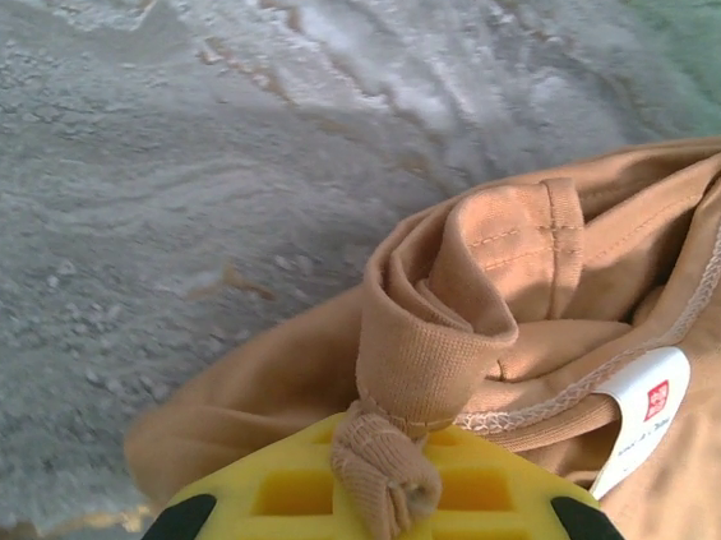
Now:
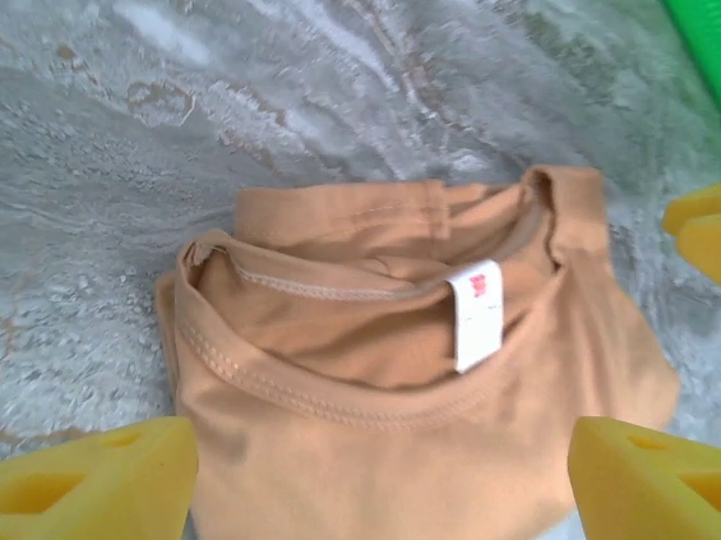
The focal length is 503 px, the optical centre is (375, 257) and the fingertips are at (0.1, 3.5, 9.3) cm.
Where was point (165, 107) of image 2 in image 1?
out of view
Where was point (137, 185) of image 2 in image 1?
[67, 129]
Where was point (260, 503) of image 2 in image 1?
out of view
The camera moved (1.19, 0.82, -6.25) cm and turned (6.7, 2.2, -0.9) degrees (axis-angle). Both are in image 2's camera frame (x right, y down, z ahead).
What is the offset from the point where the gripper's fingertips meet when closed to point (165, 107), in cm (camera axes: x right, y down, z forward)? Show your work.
In image 1: out of view, so can't triangulate
Depth by eye ~ 17.2 cm
Right of the camera = (x - centre x) * depth / focal length = (165 - 375) * 17.2 / 503 = -7.2 cm
Down from the camera = (y - centre y) * depth / focal length = (107 - 257) * 17.2 / 503 = -5.1 cm
Offset = (right, down, depth) - fingertips = (-7.2, -5.1, 17.2) - (0.1, 3.5, 9.3) = (-7.3, -8.6, 7.9) cm
Between the fingers? no
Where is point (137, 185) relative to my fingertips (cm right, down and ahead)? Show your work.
In image 1: (67, 129)
Lens distortion: small
Without the rotation = (67, 129) rotated by (-6.7, -2.2, 0.9) degrees = (49, 183)
Disparity in x = 49 - 137 = -88 px
Pixels from centre = 49 - 375 = -326 px
Depth = (focal length * move right - pixels from centre * move ahead) / disparity = (503 * 1.19 - (-326) * (-6.25)) / (-88) = (598.57 - 2037.5) / (-88) = -1438.93 / (-88) = 16.4 cm
Right of the camera = (x - centre x) * depth / focal length = (137 - 375) * 16.4 / 503 = -7.8 cm
Down from the camera = (y - centre y) * depth / focal length = (185 - 257) * 16.4 / 503 = -2.3 cm
Offset = (right, down, depth) - fingertips = (-7.8, -2.3, 16.4) - (0.1, 3.5, 9.3) = (-7.9, -5.8, 7.1) cm
Between the fingers? no
